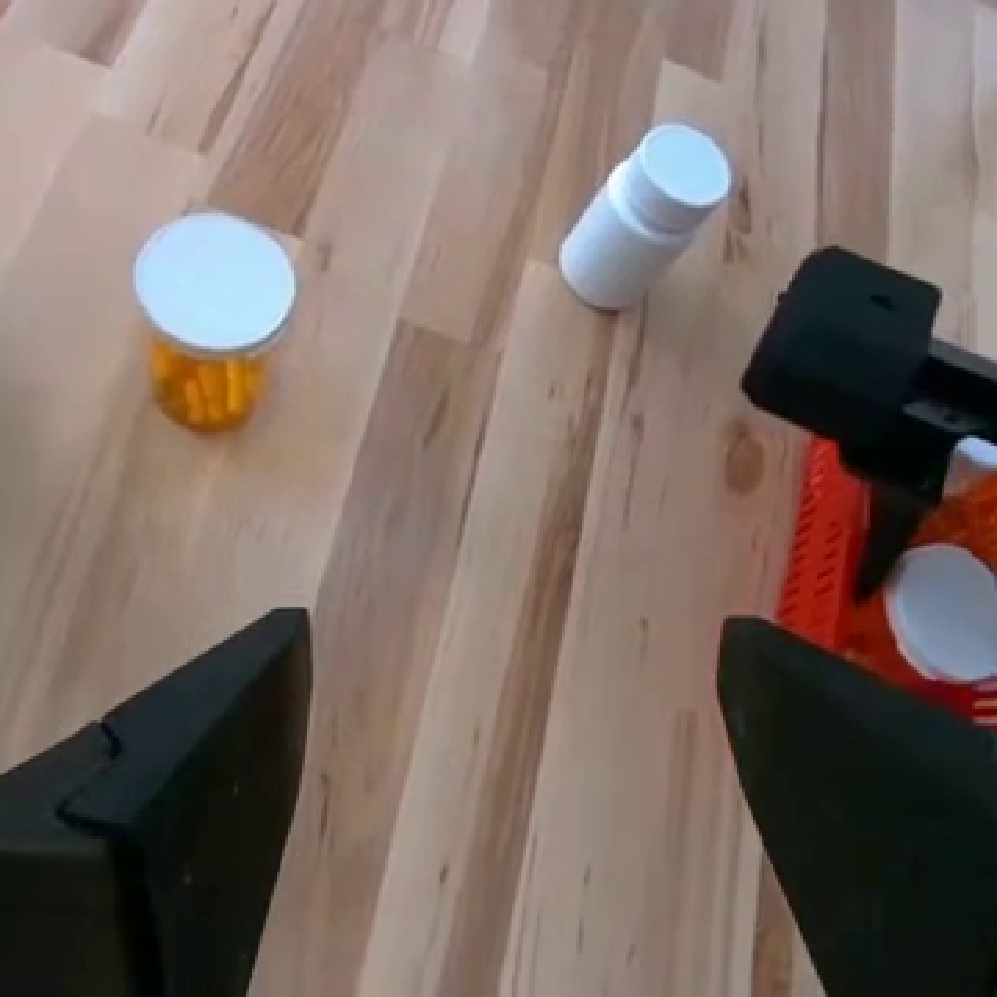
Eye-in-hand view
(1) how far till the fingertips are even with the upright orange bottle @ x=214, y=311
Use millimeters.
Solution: 159 mm
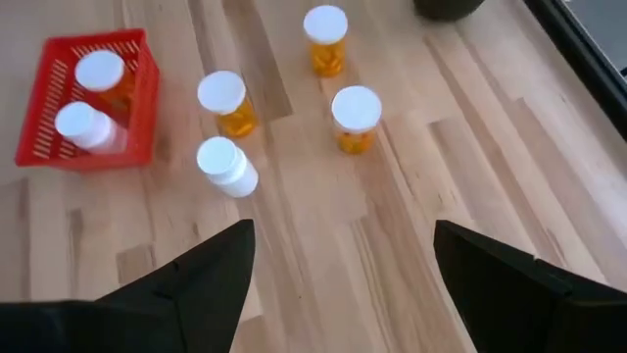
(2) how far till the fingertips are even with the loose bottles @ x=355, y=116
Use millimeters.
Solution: 188 mm
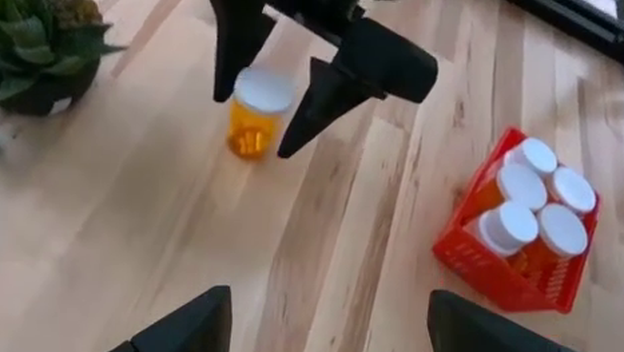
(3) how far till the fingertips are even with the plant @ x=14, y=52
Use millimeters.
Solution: 179 mm
